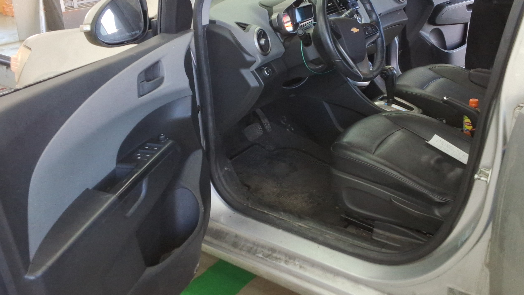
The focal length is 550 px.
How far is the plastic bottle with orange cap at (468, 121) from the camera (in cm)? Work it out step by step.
Edge pixels: (475, 98), (467, 135)
Physical size: about 14.7 cm
Apparent size = sqrt((475 - 467)^2 + (135 - 98)^2) = 38 px
Depth = focal length * physical size / apparent size = 550 * 14.7 / 38 = 212.8 cm
